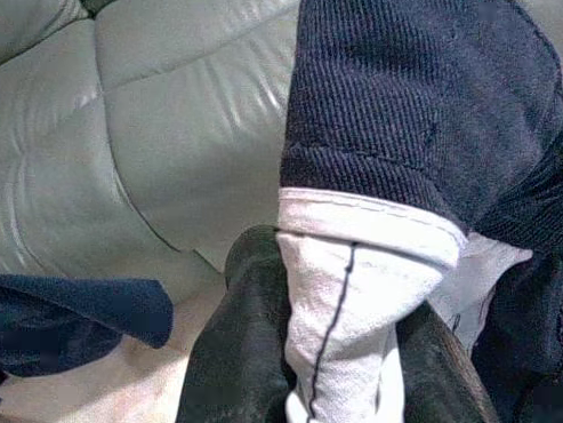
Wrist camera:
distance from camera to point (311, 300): 57mm
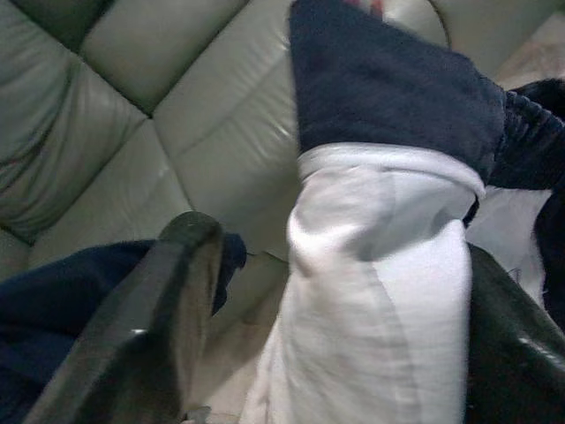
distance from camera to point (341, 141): 73mm
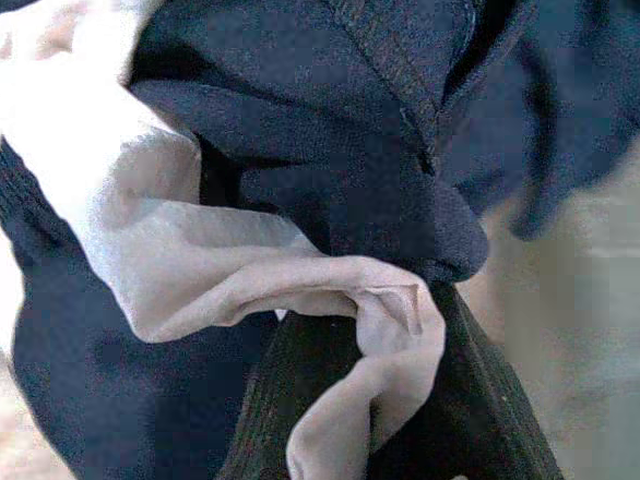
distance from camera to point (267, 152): 78mm
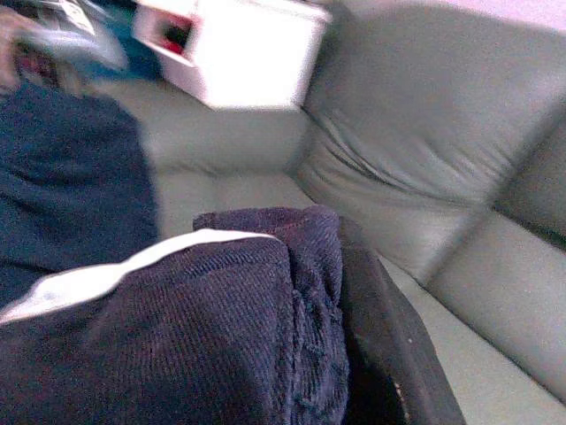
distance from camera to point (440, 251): 765mm
